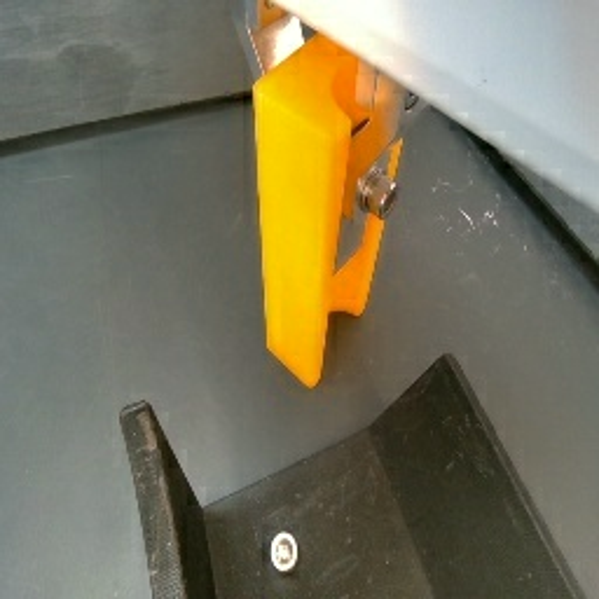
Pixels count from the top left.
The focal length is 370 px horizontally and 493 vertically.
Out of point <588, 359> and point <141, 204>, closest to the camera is point <588, 359>.
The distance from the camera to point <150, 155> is 24.6cm.
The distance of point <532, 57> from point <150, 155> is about 23.5cm.
